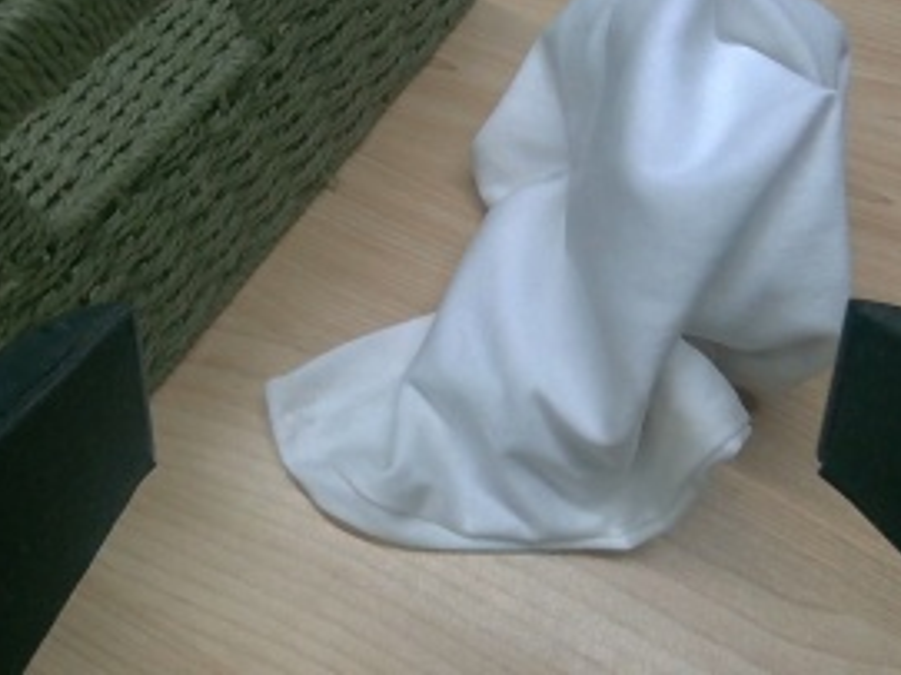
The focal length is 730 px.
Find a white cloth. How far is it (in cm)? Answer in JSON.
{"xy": [516, 423], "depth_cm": 18.9}
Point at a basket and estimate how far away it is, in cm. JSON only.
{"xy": [61, 71], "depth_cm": 15.6}
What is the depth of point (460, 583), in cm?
19.4
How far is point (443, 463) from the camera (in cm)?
20.1
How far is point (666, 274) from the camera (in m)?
0.17
